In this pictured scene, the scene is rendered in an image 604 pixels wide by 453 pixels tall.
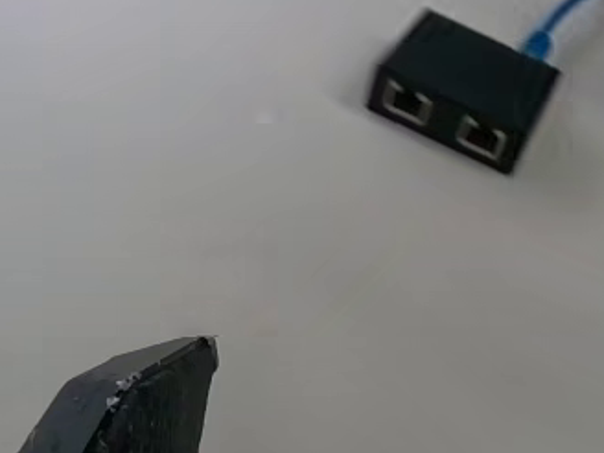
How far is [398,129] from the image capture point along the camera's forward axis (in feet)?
0.802

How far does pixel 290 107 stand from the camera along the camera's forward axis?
0.800ft

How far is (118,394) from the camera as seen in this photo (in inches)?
2.93

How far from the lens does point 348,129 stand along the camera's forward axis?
0.241m

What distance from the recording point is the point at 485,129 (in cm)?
22.9

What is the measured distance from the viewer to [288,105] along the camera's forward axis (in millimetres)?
244
